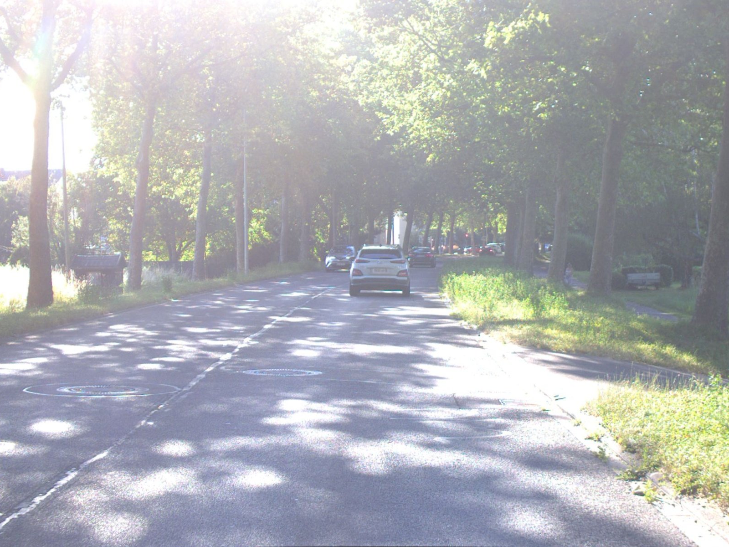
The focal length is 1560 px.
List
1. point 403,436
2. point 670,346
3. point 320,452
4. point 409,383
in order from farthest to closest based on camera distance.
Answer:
1. point 670,346
2. point 409,383
3. point 403,436
4. point 320,452

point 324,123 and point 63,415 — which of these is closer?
point 63,415

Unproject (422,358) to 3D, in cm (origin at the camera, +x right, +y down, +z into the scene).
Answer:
(78, 113, 2093)

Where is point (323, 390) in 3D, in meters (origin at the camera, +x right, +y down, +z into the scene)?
(-0.44, 1.23, 16.57)

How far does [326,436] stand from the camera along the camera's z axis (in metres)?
12.7

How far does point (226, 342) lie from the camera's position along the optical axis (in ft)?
80.8

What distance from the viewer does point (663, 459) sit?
1069cm

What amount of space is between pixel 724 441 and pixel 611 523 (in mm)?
2171

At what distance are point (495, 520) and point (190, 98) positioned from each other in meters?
48.0

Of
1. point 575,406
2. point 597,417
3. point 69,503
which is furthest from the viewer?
point 575,406

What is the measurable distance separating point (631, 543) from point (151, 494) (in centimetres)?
306

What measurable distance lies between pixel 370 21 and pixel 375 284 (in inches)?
316

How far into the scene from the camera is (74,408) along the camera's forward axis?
47.7 feet

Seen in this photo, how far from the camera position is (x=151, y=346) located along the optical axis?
918 inches

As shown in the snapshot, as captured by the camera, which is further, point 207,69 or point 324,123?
point 324,123

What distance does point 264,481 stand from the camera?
10111 millimetres

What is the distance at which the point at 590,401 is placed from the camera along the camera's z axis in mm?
15331

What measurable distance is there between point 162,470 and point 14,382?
6.97m

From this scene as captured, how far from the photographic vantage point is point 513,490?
1001 centimetres

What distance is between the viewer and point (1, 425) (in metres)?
13.2

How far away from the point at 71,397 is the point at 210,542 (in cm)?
764

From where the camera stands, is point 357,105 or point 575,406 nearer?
point 575,406

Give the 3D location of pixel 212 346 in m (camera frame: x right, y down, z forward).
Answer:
(-2.30, 1.09, 23.62)
